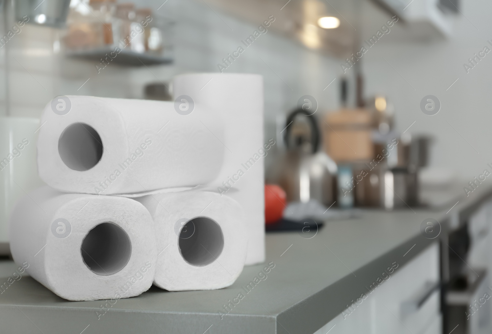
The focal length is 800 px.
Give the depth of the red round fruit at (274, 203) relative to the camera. 1432 mm
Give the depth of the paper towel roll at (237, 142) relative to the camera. 1079 mm
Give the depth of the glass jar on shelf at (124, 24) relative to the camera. 1318 mm
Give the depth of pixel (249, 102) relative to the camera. 1089 mm
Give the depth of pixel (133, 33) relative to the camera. 1335 mm
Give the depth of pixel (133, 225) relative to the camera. 901 mm
